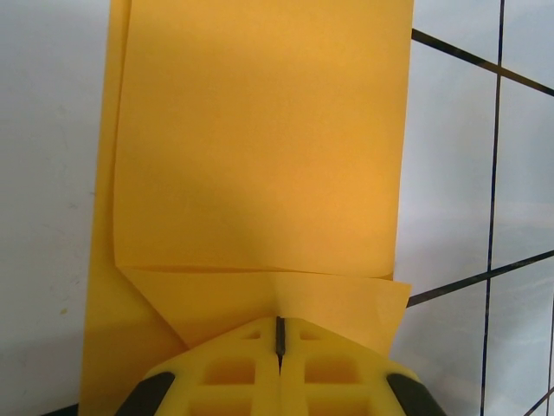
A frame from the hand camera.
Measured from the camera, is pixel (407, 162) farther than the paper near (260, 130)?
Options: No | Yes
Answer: Yes
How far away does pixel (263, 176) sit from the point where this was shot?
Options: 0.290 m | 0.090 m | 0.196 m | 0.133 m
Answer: 0.090 m
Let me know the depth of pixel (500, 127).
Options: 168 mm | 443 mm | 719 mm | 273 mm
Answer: 168 mm
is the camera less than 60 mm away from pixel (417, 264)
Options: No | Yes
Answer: No
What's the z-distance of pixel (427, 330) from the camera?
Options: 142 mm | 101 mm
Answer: 142 mm
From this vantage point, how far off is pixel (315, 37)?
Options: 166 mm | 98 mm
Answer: 98 mm
